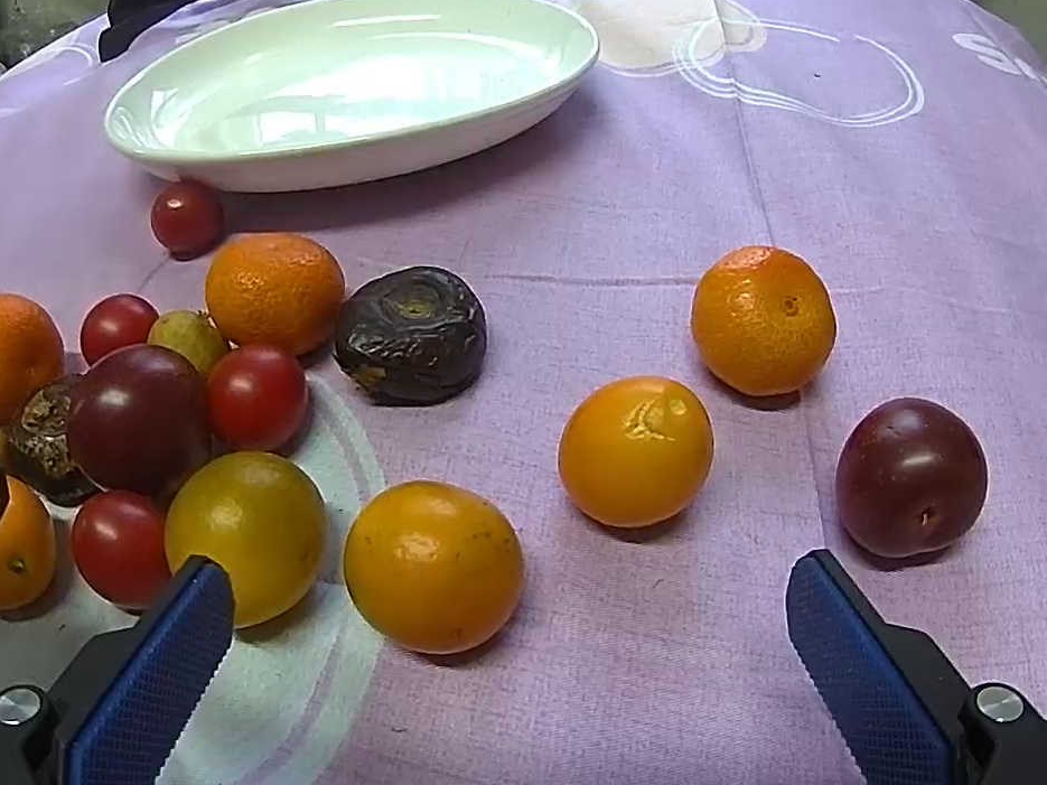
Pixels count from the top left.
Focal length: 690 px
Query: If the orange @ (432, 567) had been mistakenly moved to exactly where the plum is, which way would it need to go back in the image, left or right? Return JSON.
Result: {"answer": "left"}
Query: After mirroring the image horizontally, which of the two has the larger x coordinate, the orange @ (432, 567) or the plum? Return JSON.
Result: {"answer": "the orange"}
